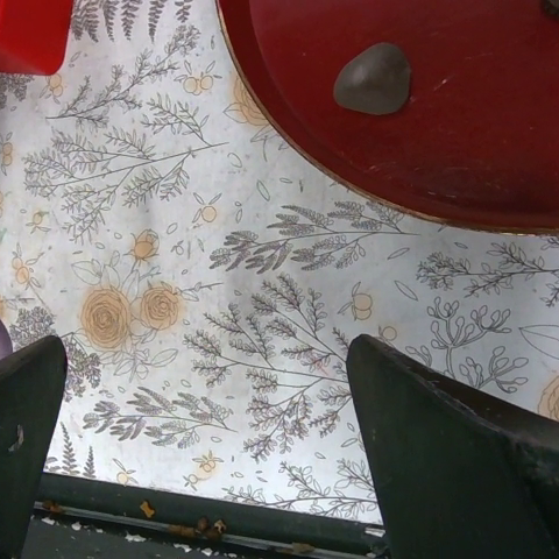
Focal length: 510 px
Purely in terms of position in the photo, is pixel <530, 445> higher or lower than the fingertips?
lower

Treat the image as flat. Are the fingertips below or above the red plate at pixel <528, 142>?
below

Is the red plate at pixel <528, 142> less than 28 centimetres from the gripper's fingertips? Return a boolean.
true

